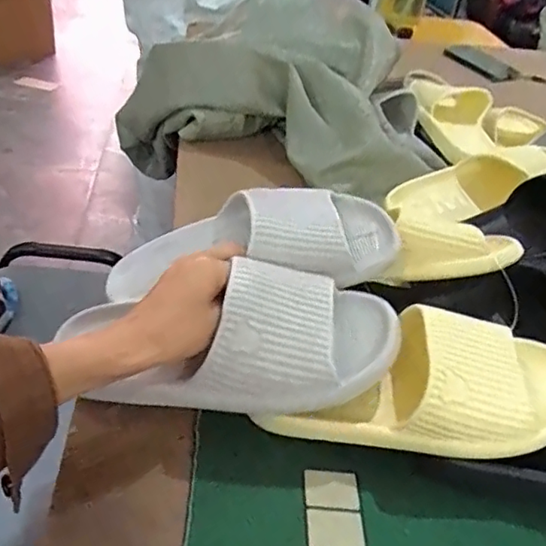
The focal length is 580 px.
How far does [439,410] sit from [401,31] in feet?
4.12

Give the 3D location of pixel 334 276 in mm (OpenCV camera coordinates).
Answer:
(49, 3, 480)

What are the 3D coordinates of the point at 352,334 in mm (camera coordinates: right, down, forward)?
(60, 47, 448)

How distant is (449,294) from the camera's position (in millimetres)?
571

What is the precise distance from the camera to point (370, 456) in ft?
1.45

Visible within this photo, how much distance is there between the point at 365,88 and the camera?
0.81 metres

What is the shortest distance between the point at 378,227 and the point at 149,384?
0.24 m

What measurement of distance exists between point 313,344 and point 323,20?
689mm

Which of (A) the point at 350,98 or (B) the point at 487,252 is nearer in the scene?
(B) the point at 487,252

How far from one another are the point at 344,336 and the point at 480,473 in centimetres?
13.7

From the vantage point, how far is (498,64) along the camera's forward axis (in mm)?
1377

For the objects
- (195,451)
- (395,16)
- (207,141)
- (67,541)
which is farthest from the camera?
(395,16)

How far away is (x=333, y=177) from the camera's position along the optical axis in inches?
30.04

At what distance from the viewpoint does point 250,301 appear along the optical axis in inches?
16.52

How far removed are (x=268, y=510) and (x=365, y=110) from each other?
52.9 cm

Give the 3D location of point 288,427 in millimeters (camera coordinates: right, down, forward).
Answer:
(11, 116, 435)

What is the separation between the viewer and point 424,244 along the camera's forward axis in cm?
53.5

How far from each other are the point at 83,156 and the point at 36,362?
2.63 m

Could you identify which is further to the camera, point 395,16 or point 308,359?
point 395,16

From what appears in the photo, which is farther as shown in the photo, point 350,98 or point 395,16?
point 395,16

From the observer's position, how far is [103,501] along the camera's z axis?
1.294ft

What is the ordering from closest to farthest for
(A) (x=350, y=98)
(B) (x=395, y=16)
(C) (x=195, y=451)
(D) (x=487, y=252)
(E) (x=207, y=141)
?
(C) (x=195, y=451)
(D) (x=487, y=252)
(A) (x=350, y=98)
(E) (x=207, y=141)
(B) (x=395, y=16)

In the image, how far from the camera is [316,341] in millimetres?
417
